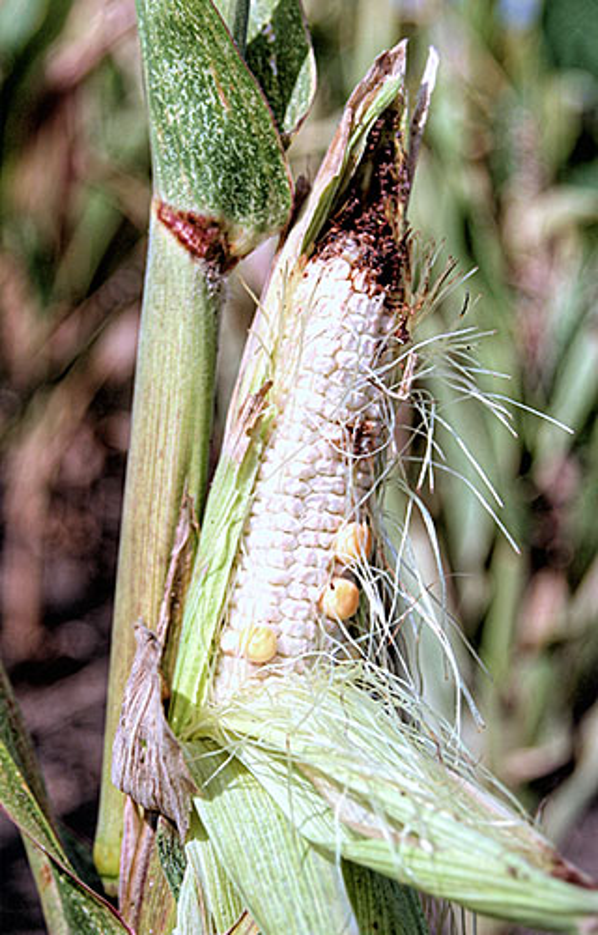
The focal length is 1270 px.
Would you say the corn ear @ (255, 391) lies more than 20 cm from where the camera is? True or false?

True.

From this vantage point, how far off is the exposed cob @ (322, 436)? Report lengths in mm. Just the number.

353

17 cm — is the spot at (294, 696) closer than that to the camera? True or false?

False.

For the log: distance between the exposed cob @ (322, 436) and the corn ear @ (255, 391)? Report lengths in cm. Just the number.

2.4

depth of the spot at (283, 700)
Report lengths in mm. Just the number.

356

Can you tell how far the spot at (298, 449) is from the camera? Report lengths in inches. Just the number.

14.0

